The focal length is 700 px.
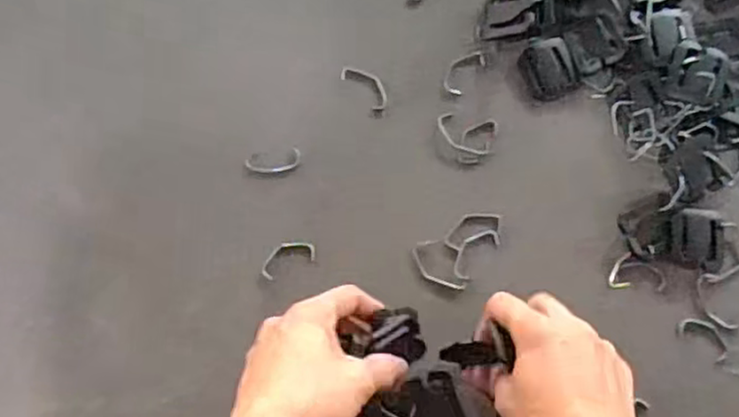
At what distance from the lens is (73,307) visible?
45.7 cm

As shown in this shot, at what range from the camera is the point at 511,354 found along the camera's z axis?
379 mm

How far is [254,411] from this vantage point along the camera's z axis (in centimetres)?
33.1

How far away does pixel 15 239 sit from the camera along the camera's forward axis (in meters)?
0.463

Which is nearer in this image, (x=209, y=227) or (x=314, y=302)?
(x=314, y=302)

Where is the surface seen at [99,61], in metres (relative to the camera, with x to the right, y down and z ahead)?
(-0.197, -0.107, 0.511)

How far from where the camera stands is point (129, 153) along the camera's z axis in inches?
19.18

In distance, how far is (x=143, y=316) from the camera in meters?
0.457

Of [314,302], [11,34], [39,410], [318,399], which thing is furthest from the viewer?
[11,34]

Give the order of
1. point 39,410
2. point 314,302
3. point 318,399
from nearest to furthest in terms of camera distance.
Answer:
1. point 318,399
2. point 314,302
3. point 39,410

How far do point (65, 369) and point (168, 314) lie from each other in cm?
7.3

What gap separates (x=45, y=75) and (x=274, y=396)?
30.2 cm

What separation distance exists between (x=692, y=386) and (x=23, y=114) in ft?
1.561

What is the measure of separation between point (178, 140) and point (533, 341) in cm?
27.9

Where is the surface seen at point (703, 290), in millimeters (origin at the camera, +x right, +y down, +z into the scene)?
(214, 53, 449)

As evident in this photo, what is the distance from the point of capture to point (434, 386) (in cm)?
44.3

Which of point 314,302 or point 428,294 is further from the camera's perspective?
point 428,294

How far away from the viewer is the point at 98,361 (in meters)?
0.452

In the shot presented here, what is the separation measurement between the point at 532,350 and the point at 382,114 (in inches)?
7.53

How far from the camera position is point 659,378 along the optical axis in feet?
1.455

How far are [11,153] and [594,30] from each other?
0.400m

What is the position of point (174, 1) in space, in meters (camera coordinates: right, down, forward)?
(-0.151, -0.160, 0.542)

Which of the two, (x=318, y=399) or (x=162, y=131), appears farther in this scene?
(x=162, y=131)
